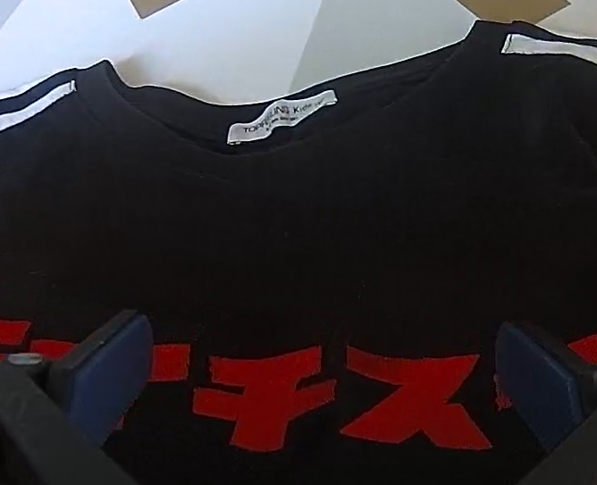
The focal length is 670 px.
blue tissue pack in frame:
nope
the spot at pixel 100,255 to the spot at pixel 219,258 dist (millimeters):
41
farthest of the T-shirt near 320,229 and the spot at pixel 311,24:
spot at pixel 311,24
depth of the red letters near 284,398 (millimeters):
172
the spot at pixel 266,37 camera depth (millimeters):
283
